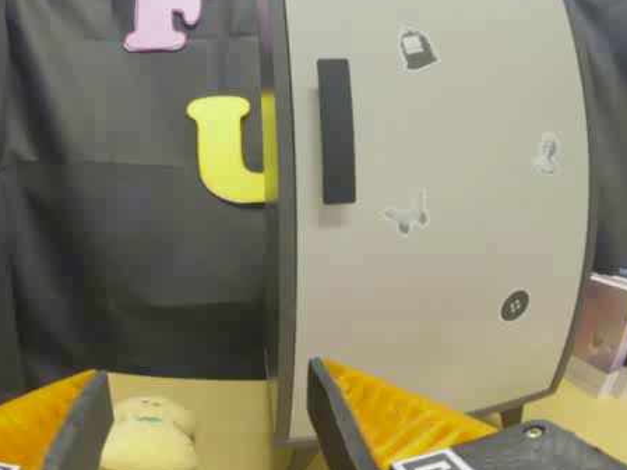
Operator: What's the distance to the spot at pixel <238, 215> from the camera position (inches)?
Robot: About 45.2 inches
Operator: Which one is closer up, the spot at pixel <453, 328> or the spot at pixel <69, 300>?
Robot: The spot at pixel <453, 328>
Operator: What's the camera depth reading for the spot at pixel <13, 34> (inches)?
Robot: About 35.7 inches
